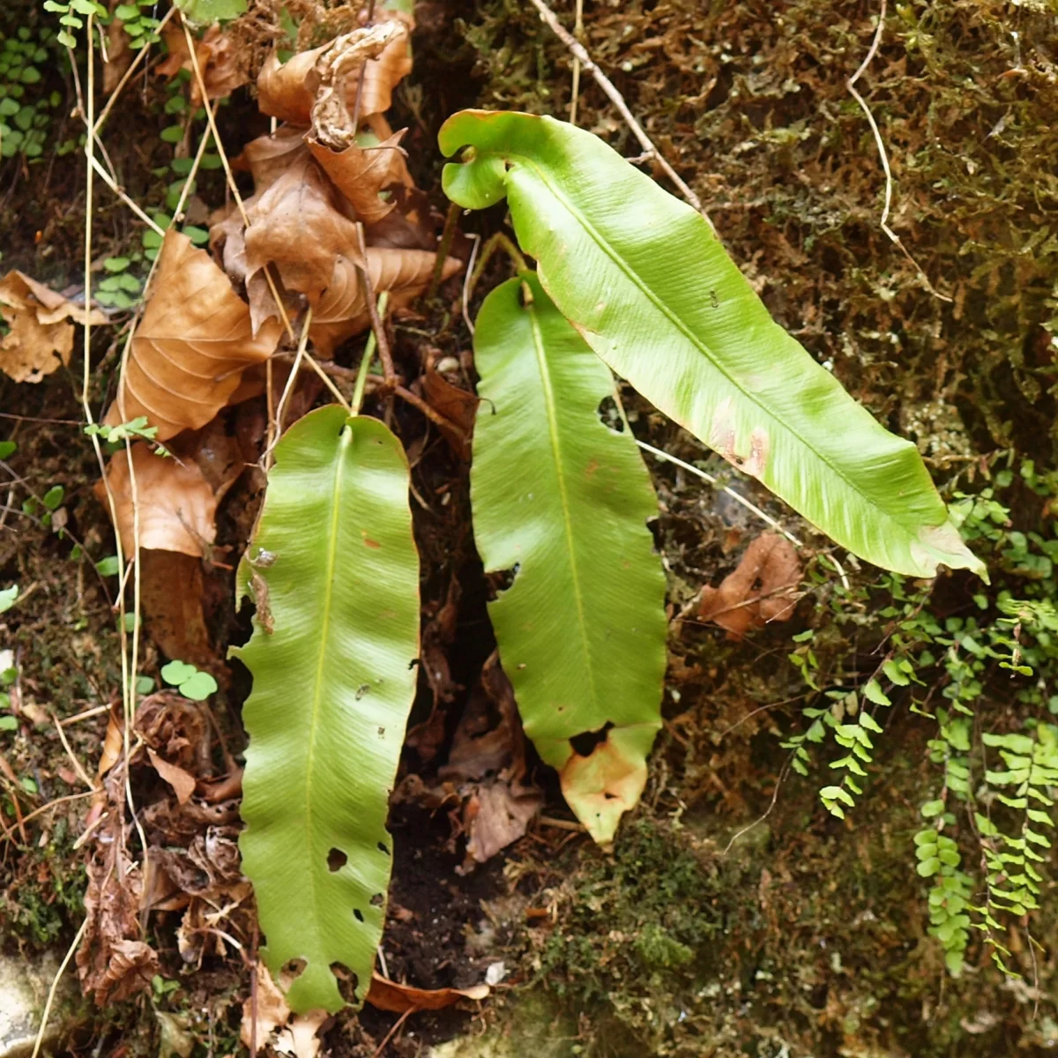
the crumpled dry leaf at pixel (115, 916) to the leaf midrib at pixel (322, 659) dist: 11.0 cm.
the crumpled dry leaf at pixel (115, 916) maximum length: 7.7 cm.
the thin twig at pixel (227, 167) width: 0.2 cm.
the leaf midrib at pixel (322, 659) overall length: 17.0 cm.
depth to the leaf midrib at pixel (322, 659): 48.9 cm.
